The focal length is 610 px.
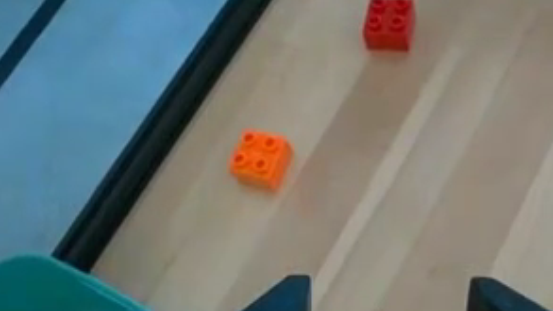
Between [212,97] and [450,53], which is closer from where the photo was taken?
[450,53]

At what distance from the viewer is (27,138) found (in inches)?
68.12

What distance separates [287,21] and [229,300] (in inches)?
8.78

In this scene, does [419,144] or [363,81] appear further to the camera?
[363,81]

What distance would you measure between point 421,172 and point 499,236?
66mm

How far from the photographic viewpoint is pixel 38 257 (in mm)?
353

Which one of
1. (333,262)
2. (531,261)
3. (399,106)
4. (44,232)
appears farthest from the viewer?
(44,232)

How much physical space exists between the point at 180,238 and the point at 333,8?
0.693 ft

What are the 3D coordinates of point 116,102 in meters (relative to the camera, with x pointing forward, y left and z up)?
(1.690, 0.422, 0.137)

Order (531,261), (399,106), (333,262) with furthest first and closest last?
1. (399,106)
2. (333,262)
3. (531,261)

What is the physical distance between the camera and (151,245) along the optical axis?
432 mm

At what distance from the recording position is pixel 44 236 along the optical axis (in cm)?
154.6

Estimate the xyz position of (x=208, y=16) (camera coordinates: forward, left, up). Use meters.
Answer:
(1.741, 0.182, 0.381)

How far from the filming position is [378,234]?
38.7cm

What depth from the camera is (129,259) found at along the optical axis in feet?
1.42

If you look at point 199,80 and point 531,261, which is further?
point 199,80

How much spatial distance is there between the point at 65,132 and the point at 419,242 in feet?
4.83

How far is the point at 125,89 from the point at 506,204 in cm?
145.4

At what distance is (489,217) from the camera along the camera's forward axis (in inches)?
14.55

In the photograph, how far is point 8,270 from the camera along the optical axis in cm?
36.2

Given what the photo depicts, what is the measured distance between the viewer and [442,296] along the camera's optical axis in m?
0.36

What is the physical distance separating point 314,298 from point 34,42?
1753 mm

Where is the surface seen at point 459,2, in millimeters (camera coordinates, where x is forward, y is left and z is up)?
(451, -136, 113)
